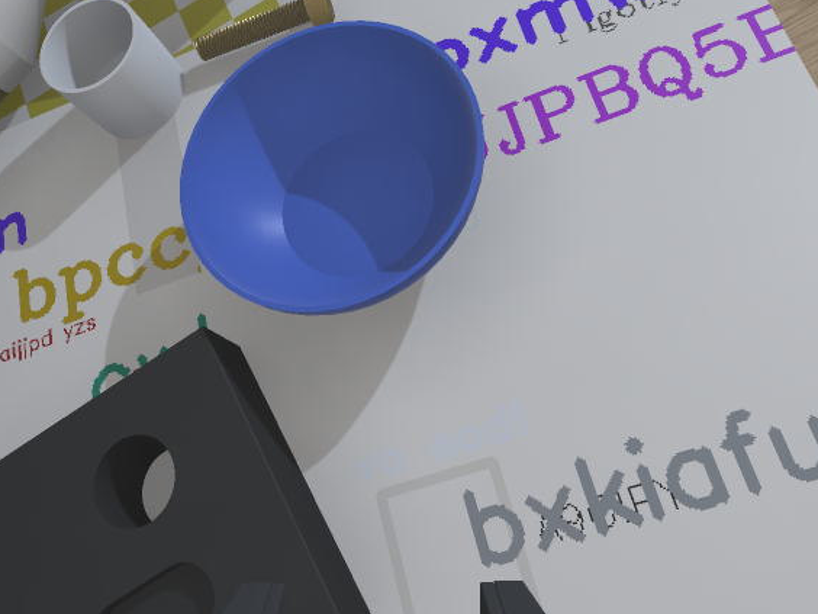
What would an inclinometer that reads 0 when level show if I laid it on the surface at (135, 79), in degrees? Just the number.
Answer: 89
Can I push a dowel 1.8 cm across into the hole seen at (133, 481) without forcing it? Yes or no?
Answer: yes
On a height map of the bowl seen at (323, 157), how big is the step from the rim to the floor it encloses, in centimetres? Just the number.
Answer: 3.4
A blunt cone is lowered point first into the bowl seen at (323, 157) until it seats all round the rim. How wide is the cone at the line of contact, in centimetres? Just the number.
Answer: 9.9
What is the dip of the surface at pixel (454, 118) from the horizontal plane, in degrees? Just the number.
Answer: 57
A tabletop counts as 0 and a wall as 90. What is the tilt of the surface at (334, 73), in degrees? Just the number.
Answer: 58
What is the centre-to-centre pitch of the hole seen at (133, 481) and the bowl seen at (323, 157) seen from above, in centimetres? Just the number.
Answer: 11.6
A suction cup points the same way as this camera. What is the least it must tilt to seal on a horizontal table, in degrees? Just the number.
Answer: 22
